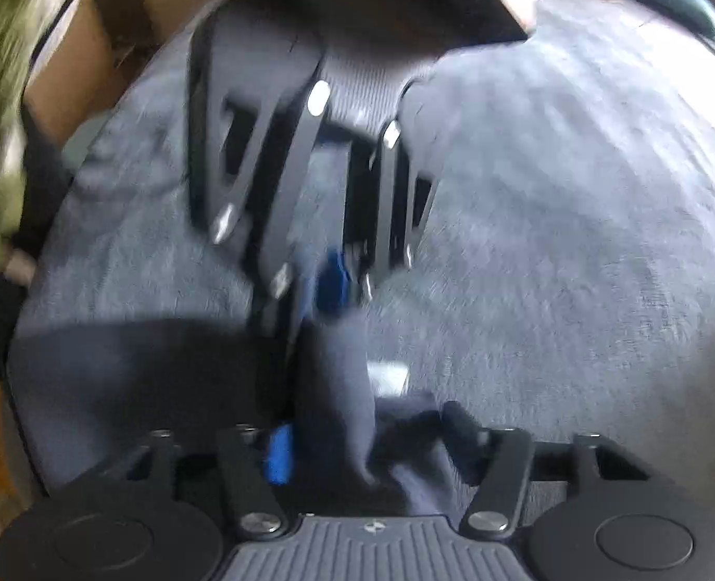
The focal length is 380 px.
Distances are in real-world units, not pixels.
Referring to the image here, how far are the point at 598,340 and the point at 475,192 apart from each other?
0.159m

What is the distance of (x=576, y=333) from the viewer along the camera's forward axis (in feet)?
0.835

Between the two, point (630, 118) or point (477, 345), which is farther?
point (630, 118)

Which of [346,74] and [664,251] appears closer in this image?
[346,74]

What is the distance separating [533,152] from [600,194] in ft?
0.262

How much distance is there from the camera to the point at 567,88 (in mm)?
407

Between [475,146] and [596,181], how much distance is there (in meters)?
0.132

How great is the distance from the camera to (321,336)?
0.155 m

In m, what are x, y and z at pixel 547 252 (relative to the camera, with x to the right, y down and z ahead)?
(0.154, -0.033, 0.288)

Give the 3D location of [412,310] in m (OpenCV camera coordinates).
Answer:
(0.038, 0.014, 0.264)

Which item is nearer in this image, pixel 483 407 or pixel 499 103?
pixel 483 407

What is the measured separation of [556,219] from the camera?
0.303 meters

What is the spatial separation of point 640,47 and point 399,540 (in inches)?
37.22

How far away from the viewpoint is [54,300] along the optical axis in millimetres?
274

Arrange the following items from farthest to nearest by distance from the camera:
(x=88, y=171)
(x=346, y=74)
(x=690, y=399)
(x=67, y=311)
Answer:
(x=88, y=171) > (x=67, y=311) > (x=690, y=399) > (x=346, y=74)

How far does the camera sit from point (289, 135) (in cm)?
11.1

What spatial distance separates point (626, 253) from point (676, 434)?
0.167 m

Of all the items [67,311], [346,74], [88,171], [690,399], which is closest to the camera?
[346,74]

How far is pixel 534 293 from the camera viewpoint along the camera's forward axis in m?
0.270

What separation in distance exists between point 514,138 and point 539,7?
491 mm

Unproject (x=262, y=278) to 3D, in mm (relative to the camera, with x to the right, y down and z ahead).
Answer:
(-30, -4, 119)

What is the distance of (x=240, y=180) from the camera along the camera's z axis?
10.8 centimetres

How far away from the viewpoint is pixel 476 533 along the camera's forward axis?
0.170ft
